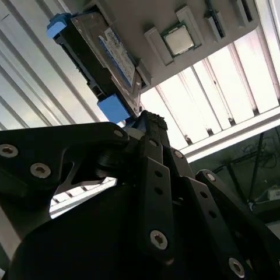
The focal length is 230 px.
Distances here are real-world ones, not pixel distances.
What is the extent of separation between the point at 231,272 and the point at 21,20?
0.38 metres

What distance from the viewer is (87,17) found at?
0.22 metres

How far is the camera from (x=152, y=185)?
85mm

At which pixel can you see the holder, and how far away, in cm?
(143, 14), 30.4 cm

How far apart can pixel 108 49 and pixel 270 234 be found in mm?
206

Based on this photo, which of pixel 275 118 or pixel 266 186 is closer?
pixel 275 118

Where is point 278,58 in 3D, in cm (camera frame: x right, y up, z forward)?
(20.2, 11.9, 33.7)

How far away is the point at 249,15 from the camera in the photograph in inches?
11.19

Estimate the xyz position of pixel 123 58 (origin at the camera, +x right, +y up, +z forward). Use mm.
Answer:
(-20, 96, 273)

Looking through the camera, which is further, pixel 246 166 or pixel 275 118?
pixel 246 166

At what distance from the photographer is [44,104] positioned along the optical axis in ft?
1.28

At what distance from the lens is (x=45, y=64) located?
35.4 cm

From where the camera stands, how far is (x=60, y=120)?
1.333ft

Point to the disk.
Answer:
(105, 55)

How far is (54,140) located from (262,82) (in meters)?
0.36

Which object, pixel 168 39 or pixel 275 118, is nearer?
pixel 168 39

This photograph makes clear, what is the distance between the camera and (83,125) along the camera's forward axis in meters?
0.10

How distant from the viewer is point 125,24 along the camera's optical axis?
0.31m

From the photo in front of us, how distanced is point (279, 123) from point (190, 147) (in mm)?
152

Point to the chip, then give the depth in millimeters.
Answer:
(179, 40), 312 millimeters
